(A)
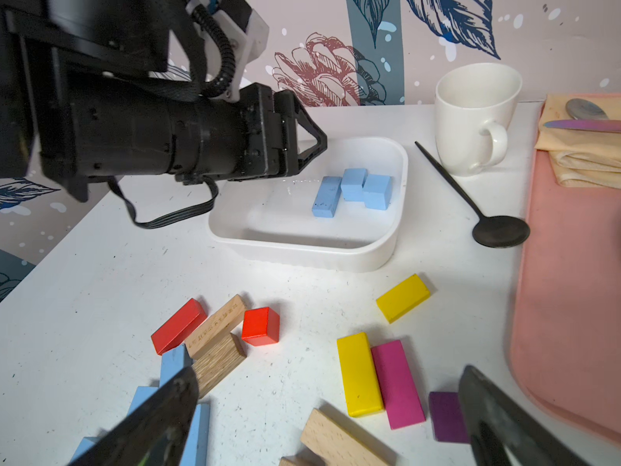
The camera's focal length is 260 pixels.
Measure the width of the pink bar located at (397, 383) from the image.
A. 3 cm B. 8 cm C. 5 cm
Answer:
A
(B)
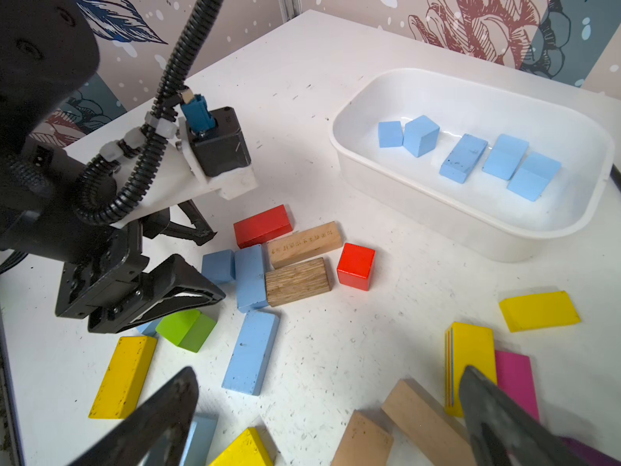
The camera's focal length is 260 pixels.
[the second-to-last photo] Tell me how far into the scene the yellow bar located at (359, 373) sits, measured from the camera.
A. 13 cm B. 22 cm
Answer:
B
